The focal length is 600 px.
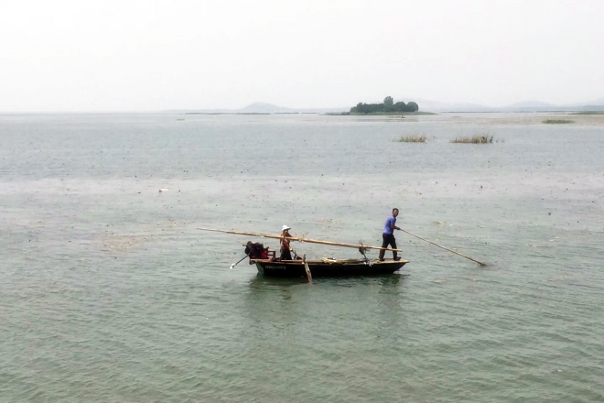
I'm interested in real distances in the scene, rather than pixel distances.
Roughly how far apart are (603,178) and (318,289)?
109 feet

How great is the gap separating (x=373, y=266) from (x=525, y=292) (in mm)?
5214

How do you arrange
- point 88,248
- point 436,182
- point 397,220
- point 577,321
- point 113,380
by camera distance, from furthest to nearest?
point 436,182, point 397,220, point 88,248, point 577,321, point 113,380

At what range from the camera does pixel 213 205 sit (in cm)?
3509

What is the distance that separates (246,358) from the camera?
1541 centimetres

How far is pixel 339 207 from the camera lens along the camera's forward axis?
3419 centimetres

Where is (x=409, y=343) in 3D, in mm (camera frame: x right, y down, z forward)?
(2917, 3836, 16156)

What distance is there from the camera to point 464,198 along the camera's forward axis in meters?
36.6

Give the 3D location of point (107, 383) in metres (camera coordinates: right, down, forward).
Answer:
(-4.61, 4.31, 14.12)

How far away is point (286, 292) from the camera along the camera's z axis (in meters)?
20.3

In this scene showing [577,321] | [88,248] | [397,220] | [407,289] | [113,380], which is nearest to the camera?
[113,380]

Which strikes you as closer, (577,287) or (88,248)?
(577,287)

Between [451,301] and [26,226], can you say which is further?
[26,226]

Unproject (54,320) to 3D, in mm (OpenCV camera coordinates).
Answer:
(-7320, 3505, 17609)

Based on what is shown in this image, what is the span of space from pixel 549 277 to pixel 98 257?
1720 cm

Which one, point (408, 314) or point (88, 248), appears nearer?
point (408, 314)

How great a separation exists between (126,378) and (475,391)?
323 inches

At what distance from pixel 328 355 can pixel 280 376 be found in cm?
154

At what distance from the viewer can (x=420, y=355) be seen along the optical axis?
15398 mm

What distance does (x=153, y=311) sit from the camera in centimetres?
1833

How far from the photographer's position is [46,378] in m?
14.3

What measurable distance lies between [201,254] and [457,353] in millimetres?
12452

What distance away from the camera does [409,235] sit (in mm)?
27438
